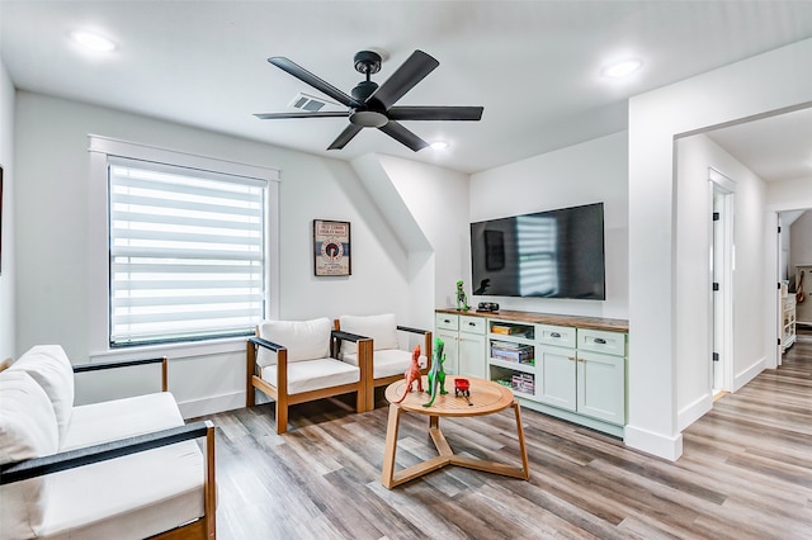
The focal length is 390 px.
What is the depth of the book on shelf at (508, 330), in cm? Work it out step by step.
Edge pixels: (489, 327), (532, 331)
True size ≈ 42.4 cm
Size in pixels = √((532 - 489)² + (331 - 327)²) = 43 px
Distance from the camera = focal length · true size / size in pixels = 390 · 42.4 / 43 = 384.6 cm
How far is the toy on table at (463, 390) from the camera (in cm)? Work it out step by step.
Edge pixels: (465, 378), (469, 405)
True size ≈ 18.1 cm
Size in pixels = √((469 - 465)² + (405 - 378)²) = 27 px
Distance from the camera = focal length · true size / size in pixels = 390 · 18.1 / 27 = 261.4 cm
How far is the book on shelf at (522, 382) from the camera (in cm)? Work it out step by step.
Edge pixels: (510, 383), (534, 383)
True size ≈ 23.1 cm
Size in pixels = 534 - 510 = 24 px
Distance from the camera = focal length · true size / size in pixels = 390 · 23.1 / 24 = 375.4 cm
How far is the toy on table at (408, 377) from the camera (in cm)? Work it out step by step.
Edge pixels: (419, 345), (399, 403)
True size ≈ 41.0 cm
Size in pixels = √((419 - 399)² + (403 - 345)²) = 61 px
Distance from the camera = focal length · true size / size in pixels = 390 · 41.0 / 61 = 262.1 cm
